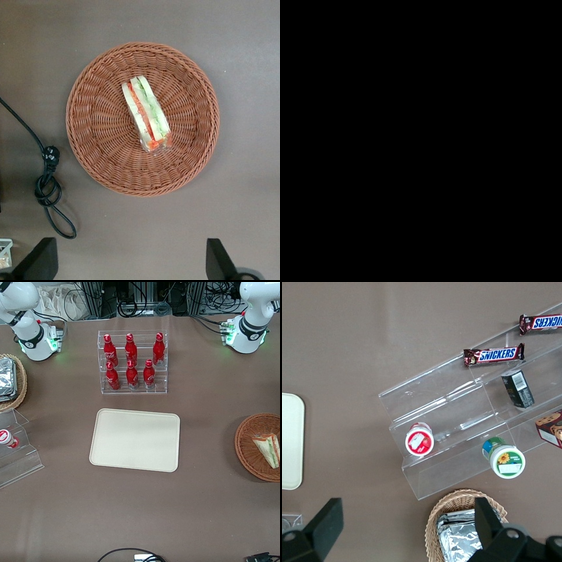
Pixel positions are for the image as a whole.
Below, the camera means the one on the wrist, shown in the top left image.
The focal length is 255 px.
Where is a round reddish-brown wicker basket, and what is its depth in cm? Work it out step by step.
Position in the image: (92, 131)
Opposite edges: (66, 119), (219, 119)
Apparent size = 219 - 66 = 153 px
Actual size ~ 29.2 cm
Distance from the camera = focal length * actual size / apparent size = 255 * 29.2 / 153 = 48.7 cm
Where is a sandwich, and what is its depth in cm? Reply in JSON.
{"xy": [146, 116], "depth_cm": 44.0}
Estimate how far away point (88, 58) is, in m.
0.507
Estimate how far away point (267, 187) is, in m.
0.563
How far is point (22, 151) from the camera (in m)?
0.560
